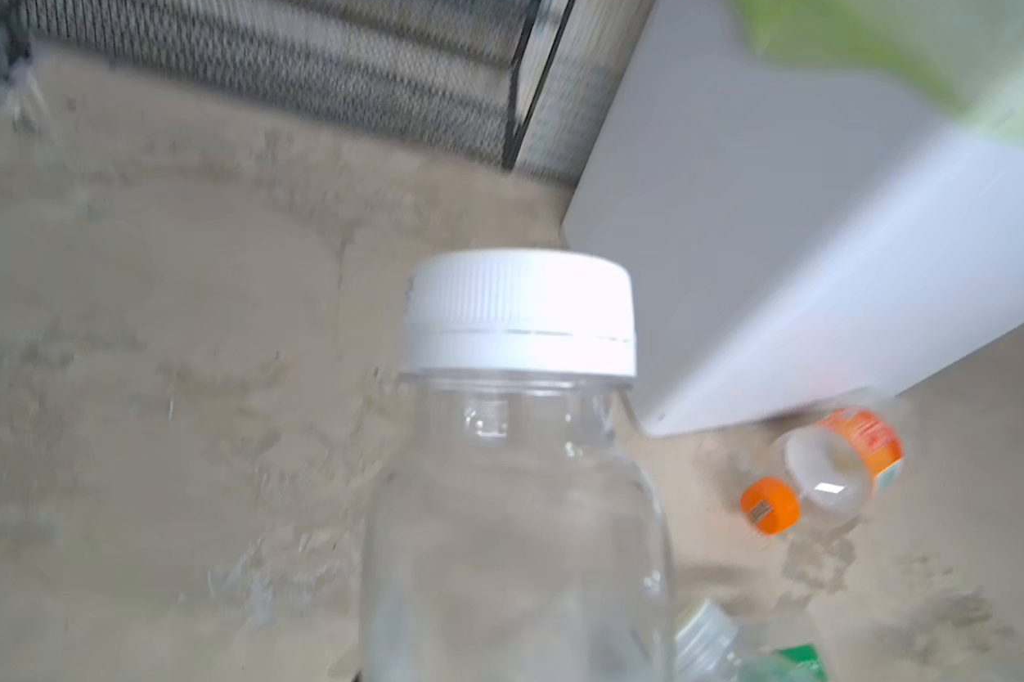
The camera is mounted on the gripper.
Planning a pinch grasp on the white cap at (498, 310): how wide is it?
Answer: 15 mm
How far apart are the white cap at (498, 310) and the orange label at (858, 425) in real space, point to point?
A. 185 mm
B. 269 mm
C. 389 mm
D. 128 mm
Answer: C
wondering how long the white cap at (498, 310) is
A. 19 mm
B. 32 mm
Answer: B
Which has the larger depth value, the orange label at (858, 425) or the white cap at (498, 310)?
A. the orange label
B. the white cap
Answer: A
